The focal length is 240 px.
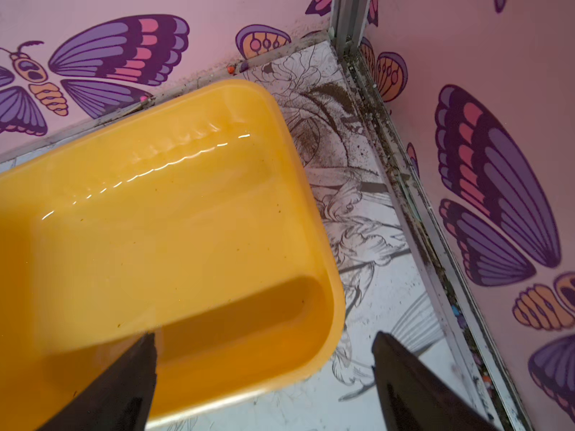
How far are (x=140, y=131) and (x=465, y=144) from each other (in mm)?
308

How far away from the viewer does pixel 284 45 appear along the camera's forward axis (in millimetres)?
340

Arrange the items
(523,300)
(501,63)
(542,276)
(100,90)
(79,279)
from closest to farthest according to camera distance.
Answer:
1. (501,63)
2. (542,276)
3. (523,300)
4. (79,279)
5. (100,90)

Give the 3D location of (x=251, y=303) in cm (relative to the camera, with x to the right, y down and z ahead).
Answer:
(-3.9, 8.4, 24.8)

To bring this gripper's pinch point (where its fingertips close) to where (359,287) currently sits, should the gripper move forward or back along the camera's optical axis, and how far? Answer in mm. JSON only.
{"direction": "forward", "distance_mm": 152}

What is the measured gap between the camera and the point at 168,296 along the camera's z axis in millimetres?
256

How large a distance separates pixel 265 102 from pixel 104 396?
0.701ft

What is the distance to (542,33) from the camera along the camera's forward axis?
147 mm

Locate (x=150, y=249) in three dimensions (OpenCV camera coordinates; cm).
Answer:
(-16.0, 3.6, 26.8)

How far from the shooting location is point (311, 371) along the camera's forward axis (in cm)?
17.2

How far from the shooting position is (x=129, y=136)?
0.24 m

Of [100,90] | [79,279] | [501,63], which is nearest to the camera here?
[501,63]

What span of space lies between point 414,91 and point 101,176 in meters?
0.36

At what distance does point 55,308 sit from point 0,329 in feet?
0.15

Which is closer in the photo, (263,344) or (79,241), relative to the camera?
(263,344)

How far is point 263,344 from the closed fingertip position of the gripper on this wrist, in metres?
0.15

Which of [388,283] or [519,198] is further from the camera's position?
[388,283]

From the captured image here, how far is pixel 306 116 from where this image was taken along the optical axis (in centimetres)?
29.3

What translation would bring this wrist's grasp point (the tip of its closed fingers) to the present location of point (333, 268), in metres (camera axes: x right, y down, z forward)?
(0.041, -0.013, 0.088)

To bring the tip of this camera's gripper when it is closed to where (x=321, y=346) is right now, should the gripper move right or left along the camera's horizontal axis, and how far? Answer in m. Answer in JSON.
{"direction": "right", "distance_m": 0.032}

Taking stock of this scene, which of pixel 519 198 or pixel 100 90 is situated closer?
pixel 519 198

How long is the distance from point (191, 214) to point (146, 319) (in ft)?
0.38

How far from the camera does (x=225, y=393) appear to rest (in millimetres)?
173

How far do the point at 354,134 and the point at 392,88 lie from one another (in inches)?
3.28

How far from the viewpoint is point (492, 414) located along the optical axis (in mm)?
259

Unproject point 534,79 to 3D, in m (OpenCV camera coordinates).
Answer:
(0.145, -0.075, 0.157)

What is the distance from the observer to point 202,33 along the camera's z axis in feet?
0.96
